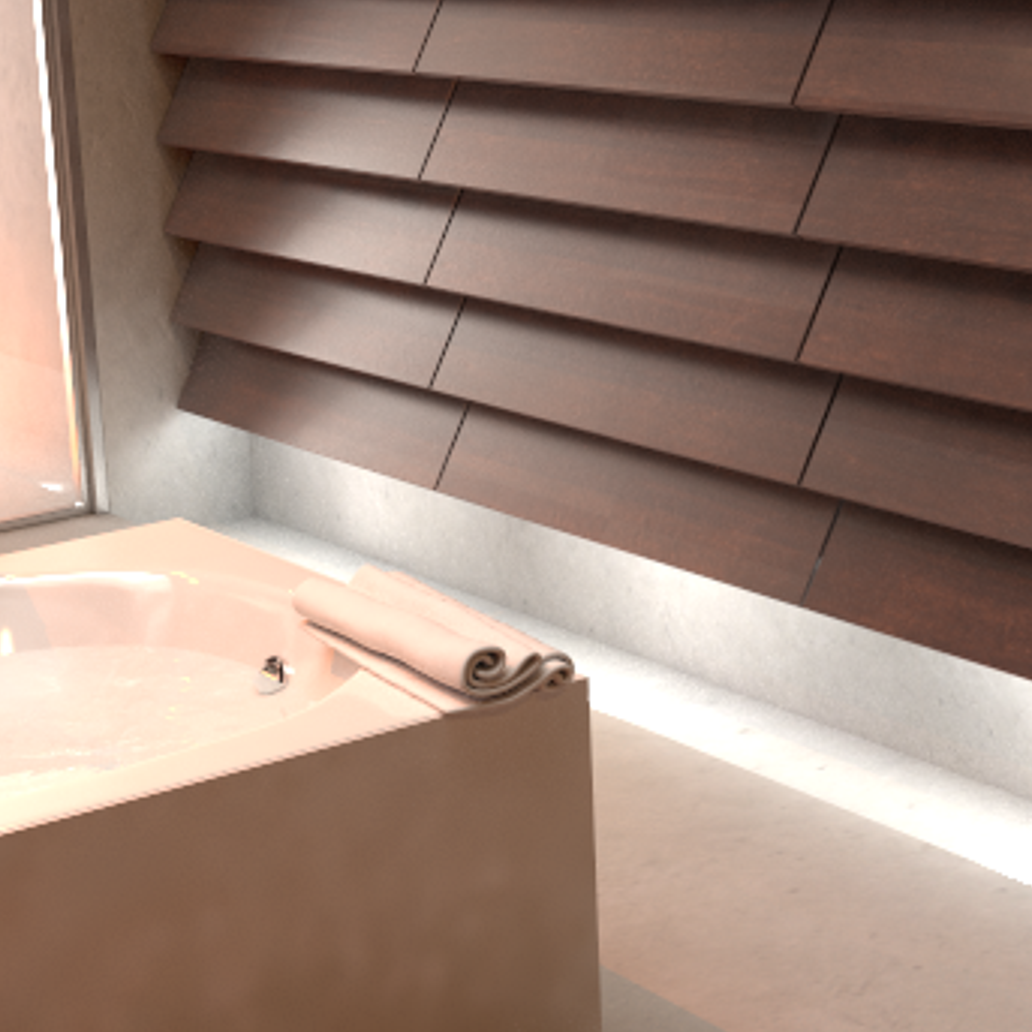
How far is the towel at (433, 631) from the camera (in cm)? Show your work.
Edge pixels: (300, 581), (526, 692)
Real span ~ 27.5 cm
Span in the image = sqrt((526 - 300)**2 + (692 - 581)**2) = 252 px
Focal length ~ 2670 px
Distance from the camera = focal length * real span / span in the image = 2670 * 27.5 / 252 = 291.4 cm
